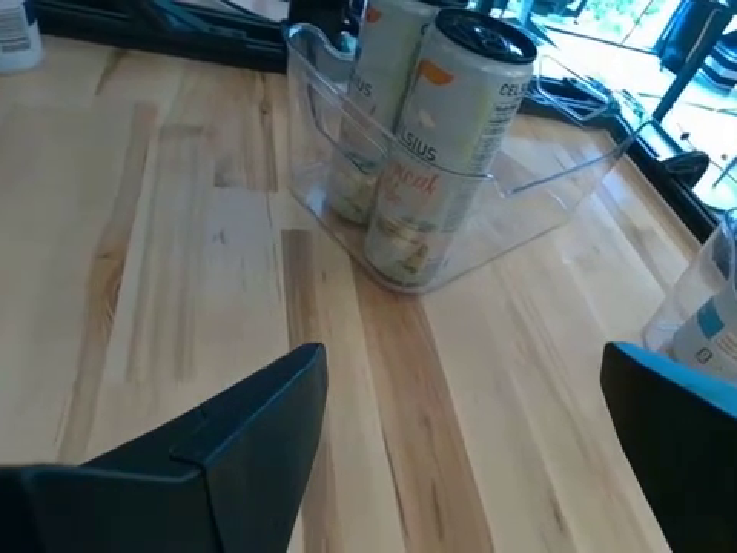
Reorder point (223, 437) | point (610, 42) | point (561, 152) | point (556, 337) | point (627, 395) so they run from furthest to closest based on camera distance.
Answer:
point (610, 42) → point (561, 152) → point (556, 337) → point (627, 395) → point (223, 437)

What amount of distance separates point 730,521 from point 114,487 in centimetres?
7.6

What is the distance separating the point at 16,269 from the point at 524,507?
0.291 m

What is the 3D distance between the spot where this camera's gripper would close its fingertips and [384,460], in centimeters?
16.0

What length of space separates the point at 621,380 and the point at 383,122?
23.0 centimetres

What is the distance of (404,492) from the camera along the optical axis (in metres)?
0.239

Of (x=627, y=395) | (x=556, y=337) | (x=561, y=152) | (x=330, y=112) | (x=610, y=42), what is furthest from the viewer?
(x=610, y=42)

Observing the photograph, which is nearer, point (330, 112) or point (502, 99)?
point (502, 99)

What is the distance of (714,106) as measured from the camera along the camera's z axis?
125.38 inches

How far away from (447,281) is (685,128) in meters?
3.364

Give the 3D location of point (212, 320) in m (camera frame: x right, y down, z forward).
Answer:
(-0.085, 0.024, 0.284)

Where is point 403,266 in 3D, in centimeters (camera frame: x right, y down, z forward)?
(2.3, -0.6, 31.2)

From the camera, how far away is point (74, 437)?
0.229 m

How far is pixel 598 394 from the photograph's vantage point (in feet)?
1.002

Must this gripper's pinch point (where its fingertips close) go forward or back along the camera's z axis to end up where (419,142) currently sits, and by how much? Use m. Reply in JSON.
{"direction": "forward", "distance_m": 0.149}

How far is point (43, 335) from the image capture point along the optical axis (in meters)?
0.258

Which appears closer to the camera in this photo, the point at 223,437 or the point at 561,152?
the point at 223,437

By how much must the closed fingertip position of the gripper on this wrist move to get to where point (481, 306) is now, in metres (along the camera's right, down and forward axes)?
(0.056, 0.002, 0.230)

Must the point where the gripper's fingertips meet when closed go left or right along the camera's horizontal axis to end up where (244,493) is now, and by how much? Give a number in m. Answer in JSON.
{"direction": "left", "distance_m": 0.040}

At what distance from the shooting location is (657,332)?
34.9 centimetres

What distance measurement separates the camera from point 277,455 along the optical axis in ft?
0.266

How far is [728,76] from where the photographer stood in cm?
324.4

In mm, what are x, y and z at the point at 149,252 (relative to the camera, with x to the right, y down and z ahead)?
(-127, -14, 307)

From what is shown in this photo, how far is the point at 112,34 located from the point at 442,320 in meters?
0.377

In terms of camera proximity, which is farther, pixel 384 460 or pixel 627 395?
pixel 384 460

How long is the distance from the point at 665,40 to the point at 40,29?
3.863 meters

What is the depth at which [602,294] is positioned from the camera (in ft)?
1.233
